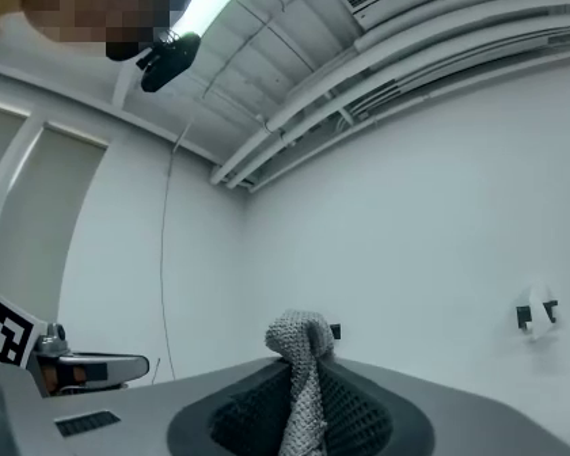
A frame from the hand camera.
From where the picture was taken, the cloth seen at <297, 429> is about 0.07 metres away.
The depth at point <407, 130> is 1.35 metres.
Of point <187, 228> and point <225, 205>, the more distant from the viewpoint is point <225, 205>.
